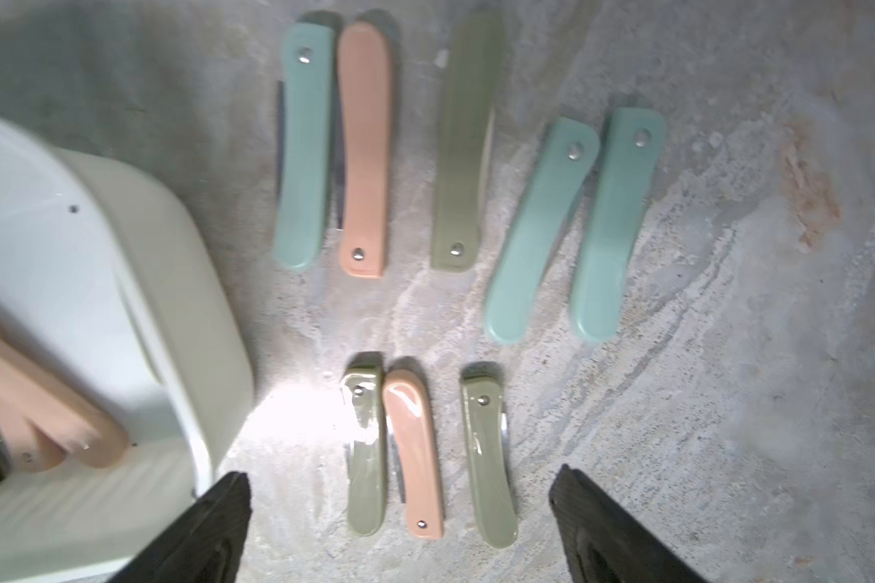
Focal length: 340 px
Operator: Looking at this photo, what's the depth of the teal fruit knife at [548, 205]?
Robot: Roughly 15.3 centimetres
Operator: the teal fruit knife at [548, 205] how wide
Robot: Roughly 2.3 centimetres
